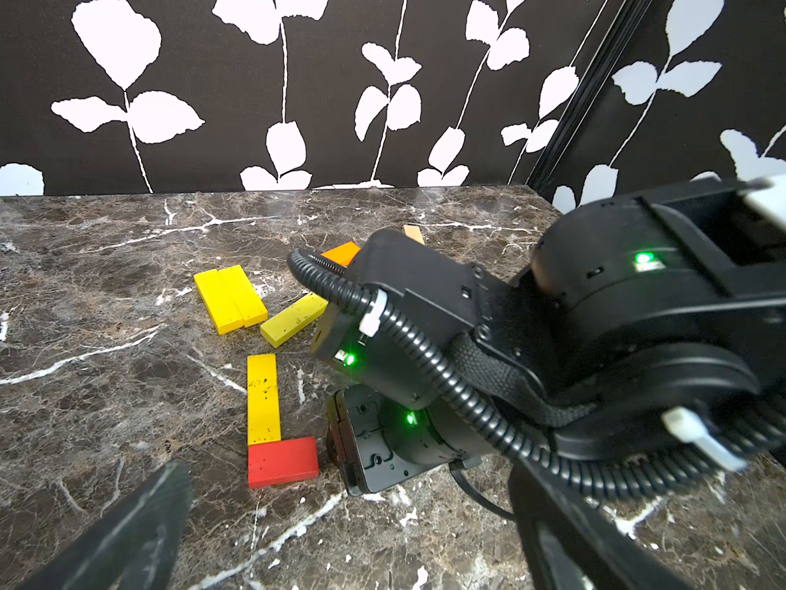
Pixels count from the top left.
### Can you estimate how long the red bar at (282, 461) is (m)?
~0.059 m

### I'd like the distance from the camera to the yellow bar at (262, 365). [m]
~0.352 m

